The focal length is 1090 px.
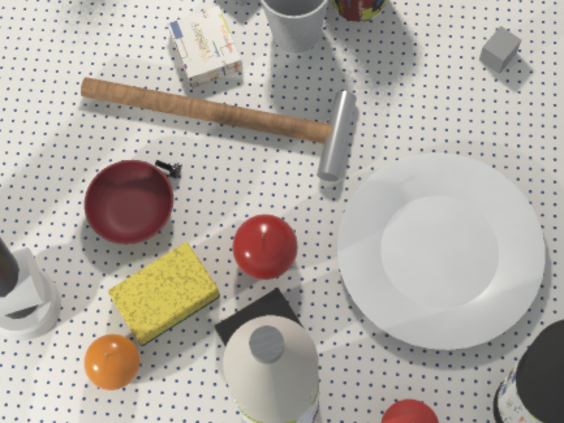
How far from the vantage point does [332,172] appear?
4.254 ft

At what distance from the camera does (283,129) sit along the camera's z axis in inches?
52.03

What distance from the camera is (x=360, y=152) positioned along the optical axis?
133.1cm

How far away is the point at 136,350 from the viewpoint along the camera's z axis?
122.0 centimetres

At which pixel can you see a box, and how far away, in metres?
(205, 47), 1.356 metres

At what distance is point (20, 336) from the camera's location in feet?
4.08

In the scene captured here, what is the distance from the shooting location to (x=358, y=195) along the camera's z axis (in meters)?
1.30

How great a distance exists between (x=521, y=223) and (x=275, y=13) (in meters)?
0.38

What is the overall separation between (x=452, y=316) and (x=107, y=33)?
56.7cm

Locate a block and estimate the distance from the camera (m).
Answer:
[499,50], 1.333 m

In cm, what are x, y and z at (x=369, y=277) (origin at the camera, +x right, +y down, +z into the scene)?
(10.1, 7.7, 126.6)

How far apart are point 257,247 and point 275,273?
39mm

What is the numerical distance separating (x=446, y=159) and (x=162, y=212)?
1.134 feet

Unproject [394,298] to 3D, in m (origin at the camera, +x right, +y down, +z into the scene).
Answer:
(0.129, 0.100, 1.259)

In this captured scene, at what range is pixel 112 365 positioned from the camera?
47.06 inches

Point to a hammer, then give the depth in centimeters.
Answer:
(241, 117), 132.6 centimeters

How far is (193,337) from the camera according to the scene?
126.0 cm
